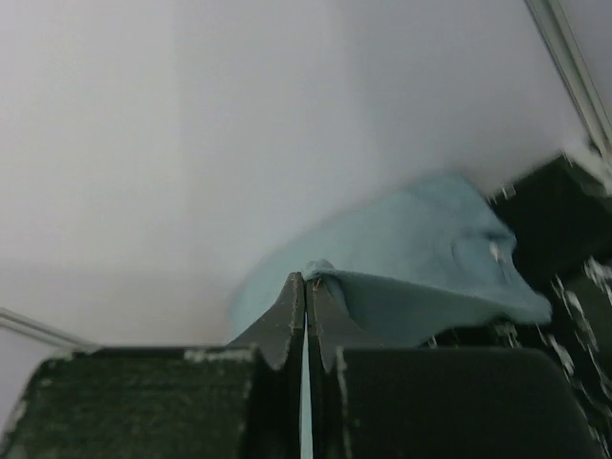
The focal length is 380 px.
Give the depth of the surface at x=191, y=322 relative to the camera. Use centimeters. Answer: Measured from the camera, the surface at x=191, y=322 is 94.5 centimeters away.
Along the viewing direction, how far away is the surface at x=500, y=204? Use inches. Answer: The surface at x=500, y=204 appears at a camera distance of 28.7 inches.
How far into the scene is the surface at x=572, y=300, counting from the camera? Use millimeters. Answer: The surface at x=572, y=300 sits 559 millimeters from the camera.
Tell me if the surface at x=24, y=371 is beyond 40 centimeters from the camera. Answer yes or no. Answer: Yes.
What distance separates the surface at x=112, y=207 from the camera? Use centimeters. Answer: The estimated depth of the surface at x=112, y=207 from the camera is 69.9 centimeters.
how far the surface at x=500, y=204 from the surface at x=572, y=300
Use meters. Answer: The actual distance between the surface at x=500, y=204 and the surface at x=572, y=300 is close to 0.234 meters.
